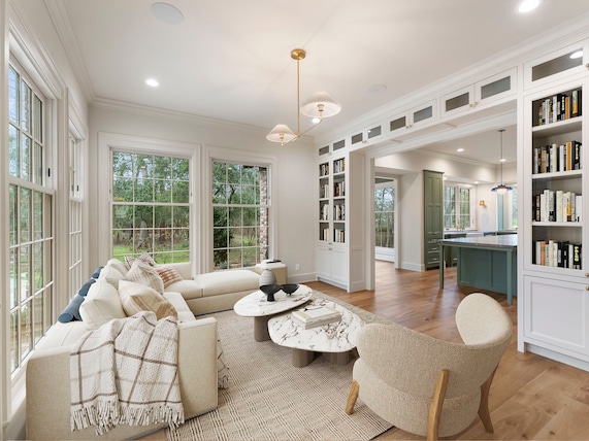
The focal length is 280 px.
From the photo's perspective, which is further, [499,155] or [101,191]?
[499,155]

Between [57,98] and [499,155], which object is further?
[499,155]

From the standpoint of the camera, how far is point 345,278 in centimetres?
488

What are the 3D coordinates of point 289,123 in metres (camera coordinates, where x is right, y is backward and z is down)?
(-0.08, -4.73, -1.63)

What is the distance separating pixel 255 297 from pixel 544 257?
2.79 metres

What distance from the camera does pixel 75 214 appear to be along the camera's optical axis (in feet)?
11.0

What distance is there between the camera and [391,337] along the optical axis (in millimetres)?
1281

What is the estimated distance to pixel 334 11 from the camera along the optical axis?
218 cm

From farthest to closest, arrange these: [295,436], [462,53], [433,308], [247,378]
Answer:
[433,308] → [462,53] → [247,378] → [295,436]

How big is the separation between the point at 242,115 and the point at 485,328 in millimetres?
4139

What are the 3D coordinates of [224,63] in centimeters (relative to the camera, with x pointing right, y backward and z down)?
(-72, -295, -162)

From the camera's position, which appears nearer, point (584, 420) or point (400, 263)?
point (584, 420)

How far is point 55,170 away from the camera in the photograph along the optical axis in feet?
7.89

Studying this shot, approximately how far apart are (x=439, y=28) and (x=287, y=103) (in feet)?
6.83

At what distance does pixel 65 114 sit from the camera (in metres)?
2.52

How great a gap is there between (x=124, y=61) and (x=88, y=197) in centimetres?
188

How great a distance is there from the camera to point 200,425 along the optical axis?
1757mm

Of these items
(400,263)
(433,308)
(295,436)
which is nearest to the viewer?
(295,436)

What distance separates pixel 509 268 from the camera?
3.91 m

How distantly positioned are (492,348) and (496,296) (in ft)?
13.7

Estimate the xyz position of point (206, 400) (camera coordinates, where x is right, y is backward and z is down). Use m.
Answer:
(-0.55, -1.83, 1.15)

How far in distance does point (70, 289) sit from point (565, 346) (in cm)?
463

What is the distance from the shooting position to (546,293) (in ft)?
8.04
